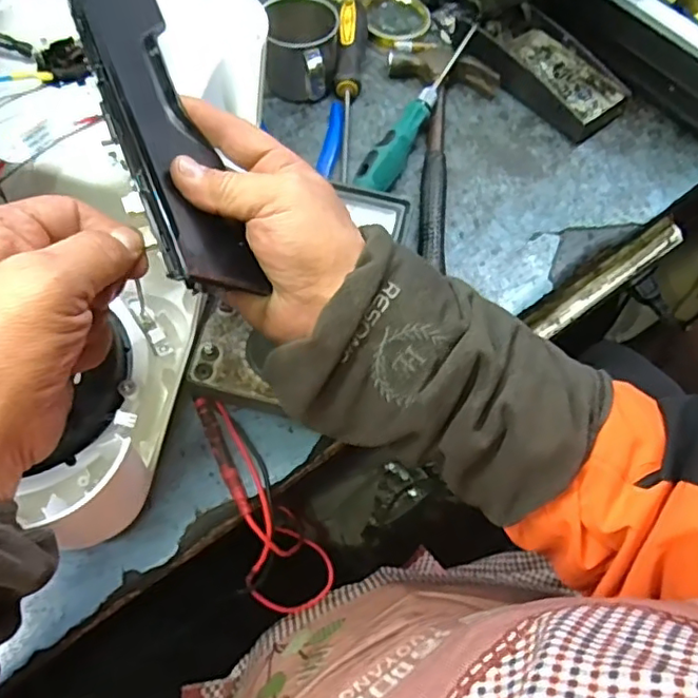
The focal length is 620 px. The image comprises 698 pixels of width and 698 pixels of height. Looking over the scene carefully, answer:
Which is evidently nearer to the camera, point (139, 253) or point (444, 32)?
point (139, 253)

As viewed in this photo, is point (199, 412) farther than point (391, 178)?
No

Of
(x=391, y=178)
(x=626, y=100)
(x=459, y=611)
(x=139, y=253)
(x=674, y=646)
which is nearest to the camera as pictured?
(x=674, y=646)

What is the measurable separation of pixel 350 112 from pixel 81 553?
41.3 centimetres

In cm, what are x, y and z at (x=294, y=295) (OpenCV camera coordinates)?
(-2.8, -2.8, 32.7)

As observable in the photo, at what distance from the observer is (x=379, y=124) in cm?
55.1

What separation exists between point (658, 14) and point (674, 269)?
36.14 inches

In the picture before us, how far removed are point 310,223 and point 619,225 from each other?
1.034 feet

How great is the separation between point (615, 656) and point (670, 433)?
0.555ft

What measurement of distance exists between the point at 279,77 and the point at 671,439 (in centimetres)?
42.2

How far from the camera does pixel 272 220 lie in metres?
0.314

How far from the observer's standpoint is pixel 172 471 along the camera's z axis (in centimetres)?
40.8

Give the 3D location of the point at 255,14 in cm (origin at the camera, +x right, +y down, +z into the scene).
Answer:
(-6.5, -23.2, 42.8)

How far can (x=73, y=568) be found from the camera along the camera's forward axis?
37.7cm

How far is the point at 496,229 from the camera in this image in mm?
508

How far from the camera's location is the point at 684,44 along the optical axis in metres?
0.516

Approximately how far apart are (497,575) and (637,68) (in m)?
0.481

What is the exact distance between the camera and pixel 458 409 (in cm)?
33.0

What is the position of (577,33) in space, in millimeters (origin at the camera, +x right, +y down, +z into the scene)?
(217, -300, 582)

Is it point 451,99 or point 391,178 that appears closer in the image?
point 391,178

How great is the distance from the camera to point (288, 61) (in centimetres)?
52.2

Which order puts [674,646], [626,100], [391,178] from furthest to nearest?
[626,100] → [391,178] → [674,646]

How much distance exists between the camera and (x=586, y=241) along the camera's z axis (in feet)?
1.641
